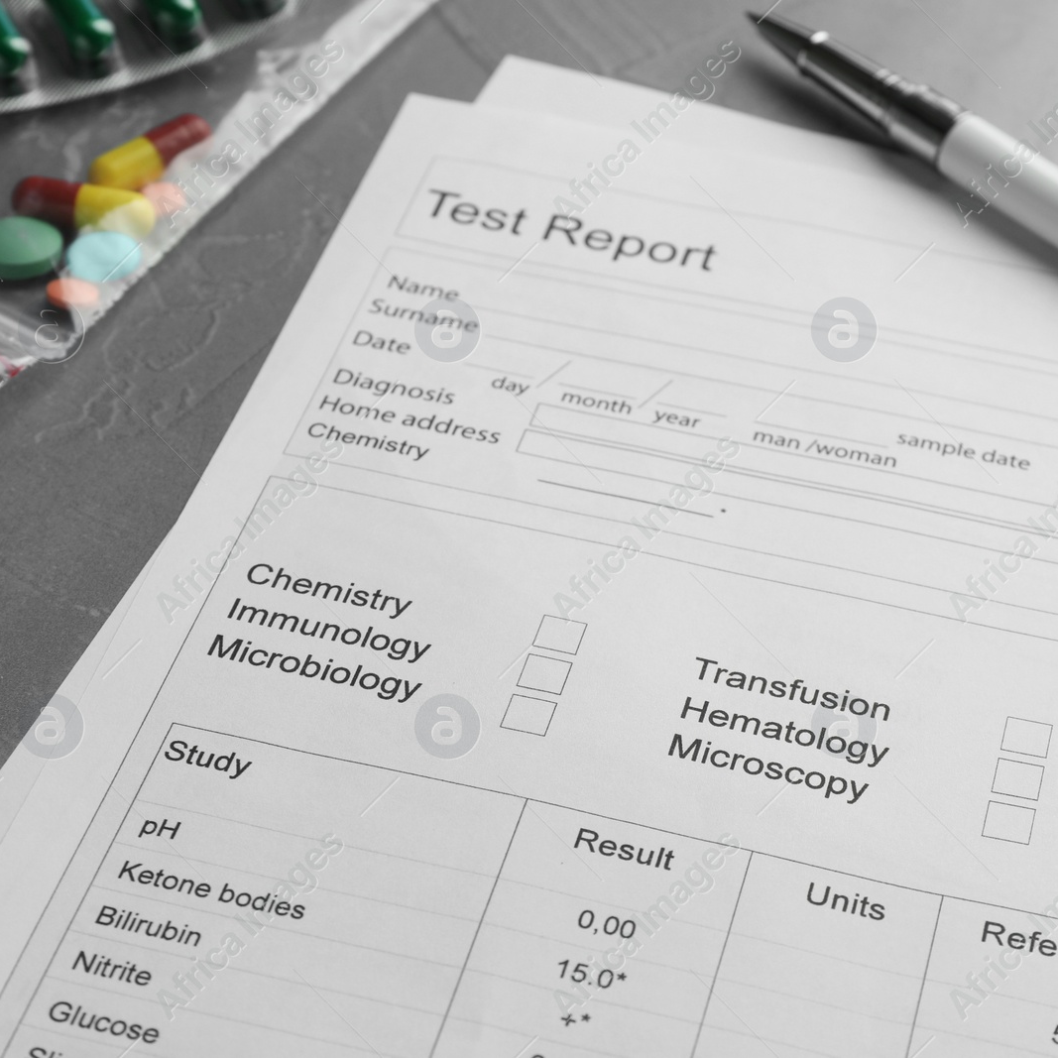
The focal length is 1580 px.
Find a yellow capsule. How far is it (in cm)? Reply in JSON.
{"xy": [85, 206], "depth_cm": 19.9}
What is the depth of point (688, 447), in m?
0.181
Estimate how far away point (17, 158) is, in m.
0.207
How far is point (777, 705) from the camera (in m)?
0.165
